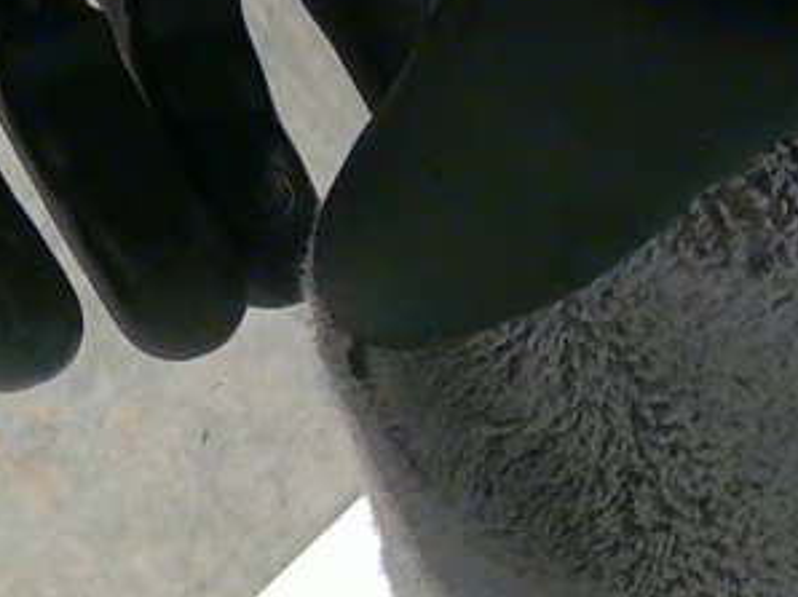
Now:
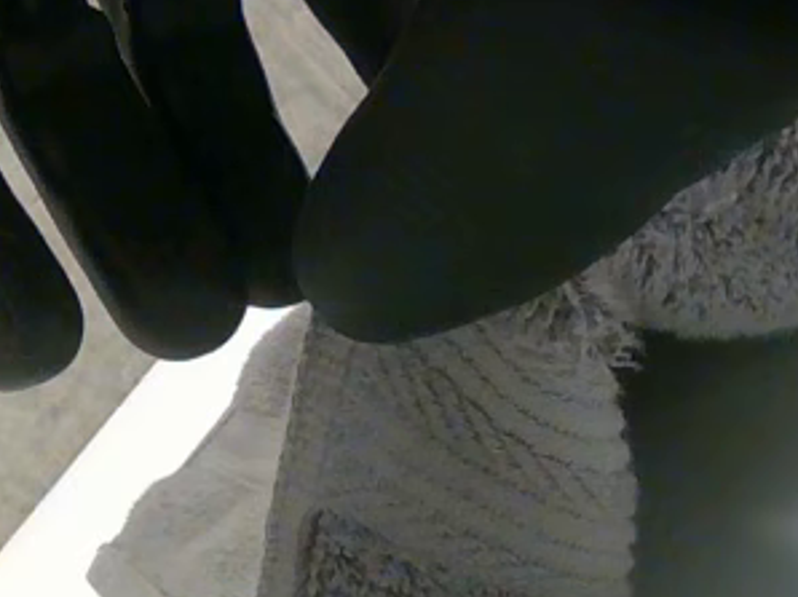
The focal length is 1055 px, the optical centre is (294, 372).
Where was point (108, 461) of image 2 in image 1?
out of view
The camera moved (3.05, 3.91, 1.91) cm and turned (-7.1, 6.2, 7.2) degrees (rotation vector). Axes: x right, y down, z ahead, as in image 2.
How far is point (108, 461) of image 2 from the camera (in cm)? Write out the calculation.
Match in image 1: out of view, so can't triangulate
Depth by eye ~ 62.1 cm
